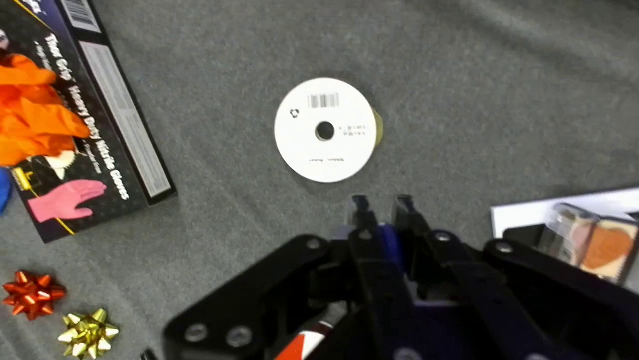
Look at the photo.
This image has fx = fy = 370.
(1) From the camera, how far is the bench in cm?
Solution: not in frame
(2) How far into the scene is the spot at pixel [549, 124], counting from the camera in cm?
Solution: 35.0
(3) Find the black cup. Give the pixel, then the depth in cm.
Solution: not in view
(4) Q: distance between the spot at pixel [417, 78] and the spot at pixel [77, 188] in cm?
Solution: 34.9
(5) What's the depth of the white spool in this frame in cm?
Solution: 36.0
